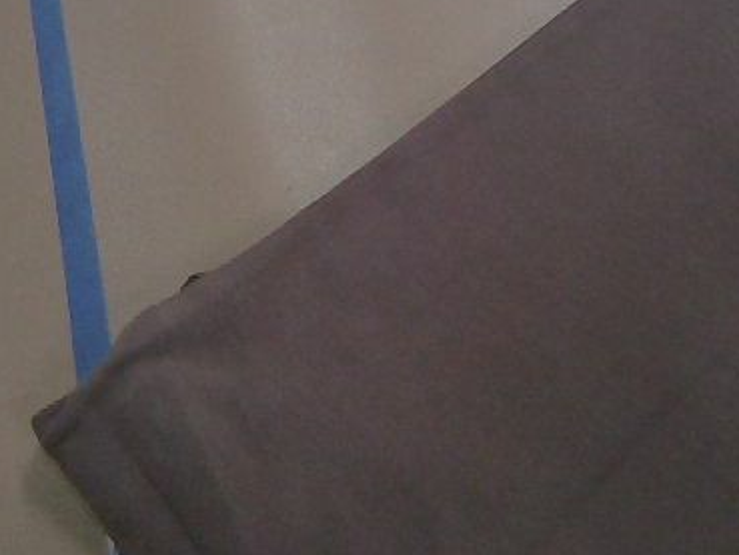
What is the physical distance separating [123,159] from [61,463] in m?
0.090

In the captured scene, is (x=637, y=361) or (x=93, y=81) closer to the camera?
(x=637, y=361)

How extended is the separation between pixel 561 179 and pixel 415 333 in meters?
0.065

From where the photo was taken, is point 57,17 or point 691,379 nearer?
point 691,379

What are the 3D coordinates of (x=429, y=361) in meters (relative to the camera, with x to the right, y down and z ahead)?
(0.016, 0.023, 0.252)

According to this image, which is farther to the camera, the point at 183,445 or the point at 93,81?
the point at 93,81

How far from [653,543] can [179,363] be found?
0.427 ft

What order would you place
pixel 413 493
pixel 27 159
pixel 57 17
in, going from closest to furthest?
pixel 413 493 < pixel 27 159 < pixel 57 17

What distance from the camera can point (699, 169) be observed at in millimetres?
272

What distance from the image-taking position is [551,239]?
265 millimetres

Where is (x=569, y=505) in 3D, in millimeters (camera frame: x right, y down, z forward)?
(50, 57, 235)

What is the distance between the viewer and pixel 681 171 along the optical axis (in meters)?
0.272

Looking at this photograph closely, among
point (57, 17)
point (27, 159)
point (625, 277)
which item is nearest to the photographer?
point (625, 277)

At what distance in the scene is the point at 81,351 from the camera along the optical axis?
25.8 cm

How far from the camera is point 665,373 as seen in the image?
0.811 feet

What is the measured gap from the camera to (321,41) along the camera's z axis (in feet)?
0.977

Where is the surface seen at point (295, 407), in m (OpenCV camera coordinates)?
(-0.019, 0.034, 0.249)

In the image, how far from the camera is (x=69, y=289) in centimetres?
26.6

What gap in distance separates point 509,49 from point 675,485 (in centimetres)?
14.3

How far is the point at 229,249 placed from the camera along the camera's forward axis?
26.9cm

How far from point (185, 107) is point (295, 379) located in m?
0.096

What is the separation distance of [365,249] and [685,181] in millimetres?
97

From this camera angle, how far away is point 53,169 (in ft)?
0.926
